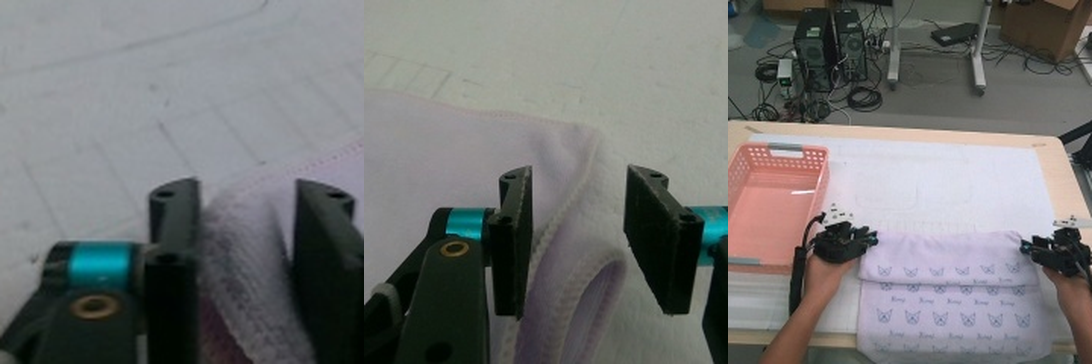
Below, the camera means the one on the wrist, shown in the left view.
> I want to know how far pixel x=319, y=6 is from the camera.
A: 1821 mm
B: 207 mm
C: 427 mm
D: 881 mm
B
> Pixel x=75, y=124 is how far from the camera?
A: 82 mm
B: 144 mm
B
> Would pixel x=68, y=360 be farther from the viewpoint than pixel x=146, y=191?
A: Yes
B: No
B
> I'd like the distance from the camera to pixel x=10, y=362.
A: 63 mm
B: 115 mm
A
